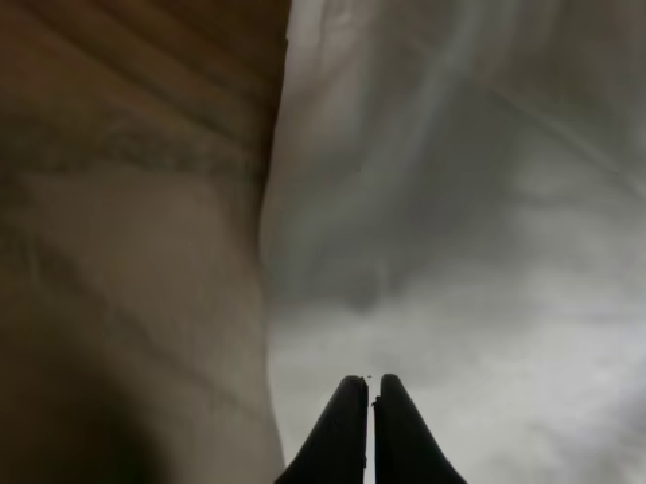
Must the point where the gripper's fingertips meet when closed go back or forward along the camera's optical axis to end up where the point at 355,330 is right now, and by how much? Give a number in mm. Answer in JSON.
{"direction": "forward", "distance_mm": 31}

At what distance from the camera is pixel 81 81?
104 mm

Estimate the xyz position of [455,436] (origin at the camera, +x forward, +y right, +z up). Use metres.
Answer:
(0.138, 0.043, -0.063)

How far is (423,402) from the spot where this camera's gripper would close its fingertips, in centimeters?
4.8

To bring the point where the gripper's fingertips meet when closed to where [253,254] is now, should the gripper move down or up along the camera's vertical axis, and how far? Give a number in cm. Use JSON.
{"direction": "up", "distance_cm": 3.1}

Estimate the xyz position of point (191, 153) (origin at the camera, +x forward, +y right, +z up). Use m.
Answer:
(0.109, -0.031, 0.021)

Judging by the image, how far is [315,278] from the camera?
4.75 inches

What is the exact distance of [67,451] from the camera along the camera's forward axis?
0.14 metres

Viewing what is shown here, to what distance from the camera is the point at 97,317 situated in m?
0.12

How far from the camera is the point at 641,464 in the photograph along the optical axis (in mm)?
144

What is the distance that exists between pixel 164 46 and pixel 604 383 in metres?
0.16

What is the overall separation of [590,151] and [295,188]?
78 mm

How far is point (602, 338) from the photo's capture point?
0.421 ft

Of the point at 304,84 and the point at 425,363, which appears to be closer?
the point at 304,84

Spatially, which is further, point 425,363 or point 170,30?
point 425,363

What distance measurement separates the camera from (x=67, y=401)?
13.3cm

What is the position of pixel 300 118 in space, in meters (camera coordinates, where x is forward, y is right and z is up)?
(0.106, -0.005, 0.029)

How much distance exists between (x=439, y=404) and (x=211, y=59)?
116 mm

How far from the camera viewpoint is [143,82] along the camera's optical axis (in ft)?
0.34

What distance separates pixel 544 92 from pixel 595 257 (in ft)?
0.17

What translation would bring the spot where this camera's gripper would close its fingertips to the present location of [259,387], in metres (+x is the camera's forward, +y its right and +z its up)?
(0.037, -0.027, -0.009)

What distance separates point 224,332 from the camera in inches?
4.93

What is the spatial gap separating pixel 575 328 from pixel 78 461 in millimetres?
159

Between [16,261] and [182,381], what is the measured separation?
5.3 centimetres
